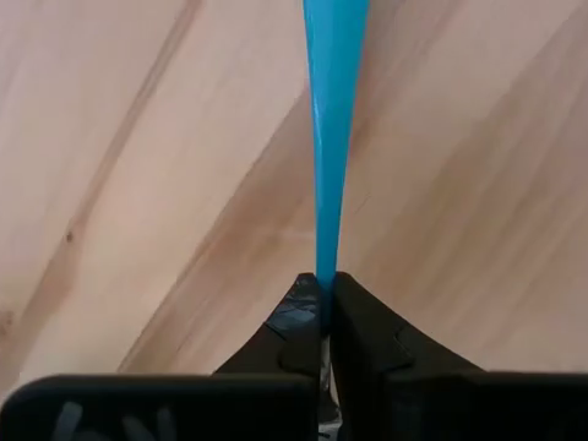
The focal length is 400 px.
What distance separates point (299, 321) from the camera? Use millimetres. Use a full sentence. The z-distance from the camera to point (299, 321) is 74 millimetres.
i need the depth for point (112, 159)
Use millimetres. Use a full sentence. The camera sees point (112, 159) at a depth of 142 millimetres.
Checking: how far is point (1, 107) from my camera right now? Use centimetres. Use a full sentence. Point (1, 107) appears at a camera distance of 14.8 centimetres.
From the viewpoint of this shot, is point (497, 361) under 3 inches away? Nope
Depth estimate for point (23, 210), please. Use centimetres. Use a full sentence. In camera coordinates, point (23, 210) has a depth of 15.5 centimetres.
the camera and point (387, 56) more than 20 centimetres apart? Nope
